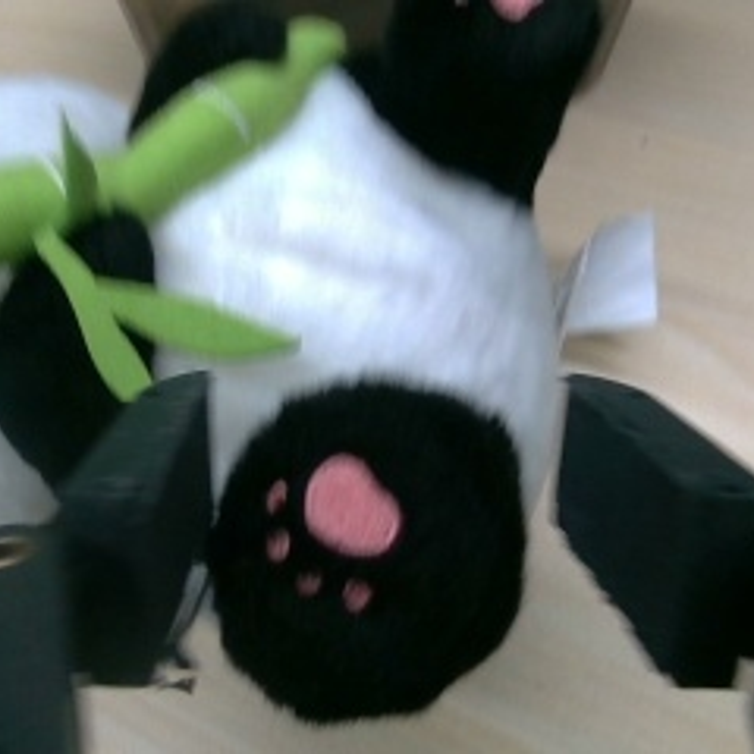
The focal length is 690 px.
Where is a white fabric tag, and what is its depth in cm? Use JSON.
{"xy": [607, 278], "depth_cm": 24.6}
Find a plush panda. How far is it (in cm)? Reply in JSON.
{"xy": [356, 268], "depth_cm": 13.2}
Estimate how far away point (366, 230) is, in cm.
13.4
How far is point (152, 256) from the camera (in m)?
0.14
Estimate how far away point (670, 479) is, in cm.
7.2
